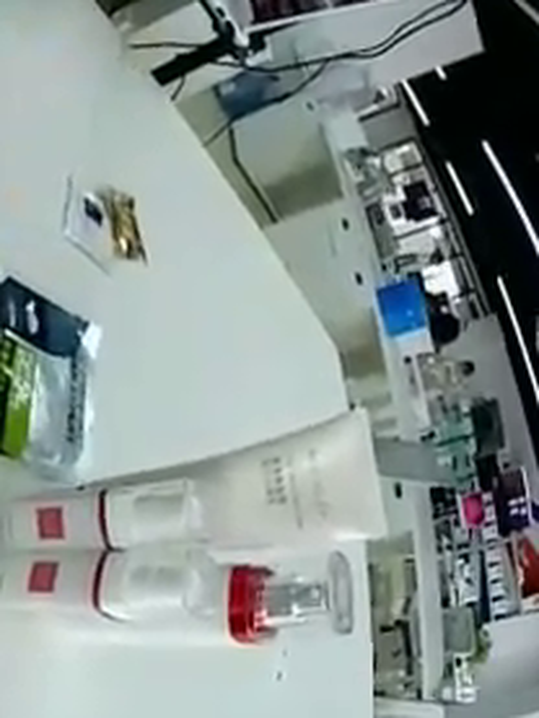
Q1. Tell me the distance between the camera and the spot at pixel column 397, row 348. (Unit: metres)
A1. 3.18 metres

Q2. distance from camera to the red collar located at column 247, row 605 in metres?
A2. 0.23 metres

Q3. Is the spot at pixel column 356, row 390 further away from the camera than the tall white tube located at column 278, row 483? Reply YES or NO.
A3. YES

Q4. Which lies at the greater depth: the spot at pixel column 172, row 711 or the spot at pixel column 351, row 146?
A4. The spot at pixel column 351, row 146

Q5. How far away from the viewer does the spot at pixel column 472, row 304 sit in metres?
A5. 5.62 metres

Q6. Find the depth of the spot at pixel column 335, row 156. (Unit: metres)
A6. 3.33 metres

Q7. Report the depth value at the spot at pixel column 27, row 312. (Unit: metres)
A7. 0.31 metres

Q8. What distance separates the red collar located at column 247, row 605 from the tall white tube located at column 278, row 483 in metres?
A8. 0.06 metres

